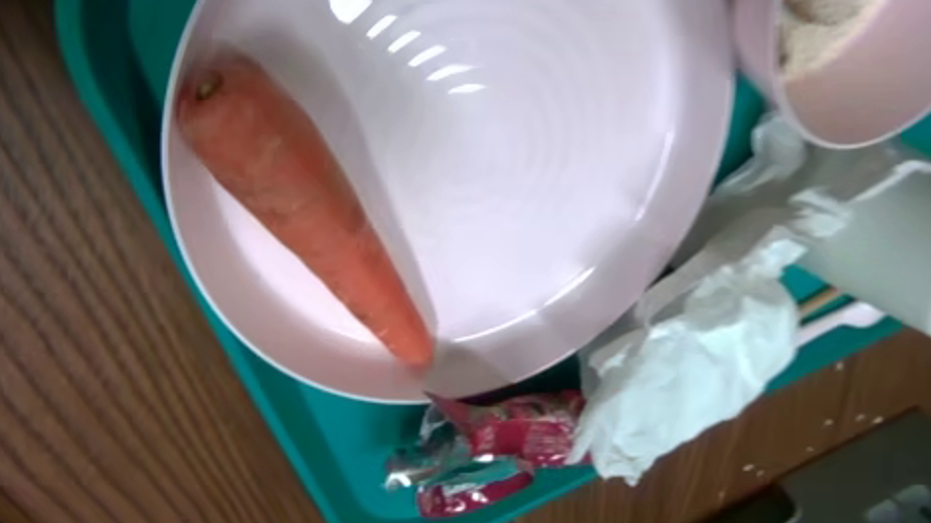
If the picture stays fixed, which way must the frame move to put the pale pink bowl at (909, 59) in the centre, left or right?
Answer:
right
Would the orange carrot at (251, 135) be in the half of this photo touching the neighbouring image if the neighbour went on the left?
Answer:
yes
